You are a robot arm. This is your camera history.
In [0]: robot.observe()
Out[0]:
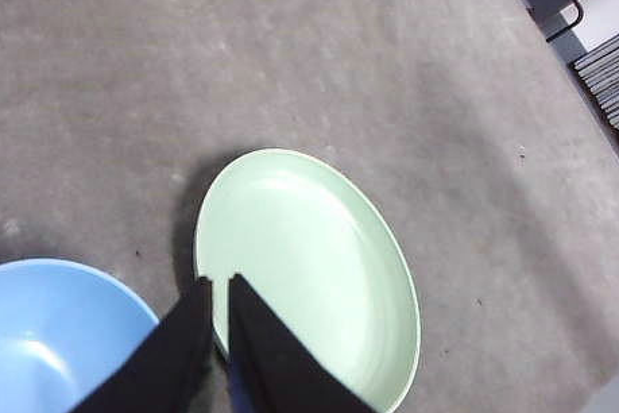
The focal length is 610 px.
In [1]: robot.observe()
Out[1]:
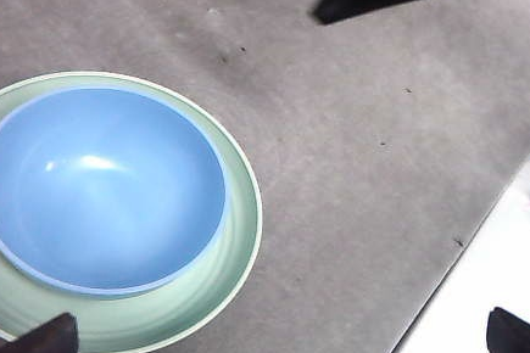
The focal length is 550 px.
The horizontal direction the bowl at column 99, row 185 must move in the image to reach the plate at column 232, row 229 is right.
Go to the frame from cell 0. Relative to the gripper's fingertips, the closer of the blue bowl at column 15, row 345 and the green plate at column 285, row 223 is the blue bowl.
